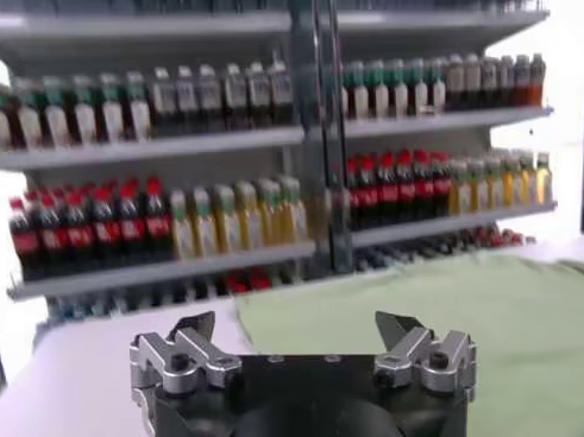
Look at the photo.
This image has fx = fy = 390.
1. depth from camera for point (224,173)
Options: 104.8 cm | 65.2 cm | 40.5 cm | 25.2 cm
104.8 cm
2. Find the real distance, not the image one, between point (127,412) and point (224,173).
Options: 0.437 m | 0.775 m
0.775 m
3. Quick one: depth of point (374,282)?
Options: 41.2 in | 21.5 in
21.5 in
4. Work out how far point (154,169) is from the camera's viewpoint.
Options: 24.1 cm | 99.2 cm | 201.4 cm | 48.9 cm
99.2 cm
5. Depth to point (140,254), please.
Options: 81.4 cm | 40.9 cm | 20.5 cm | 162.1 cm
81.4 cm
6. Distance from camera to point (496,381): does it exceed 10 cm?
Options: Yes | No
Yes
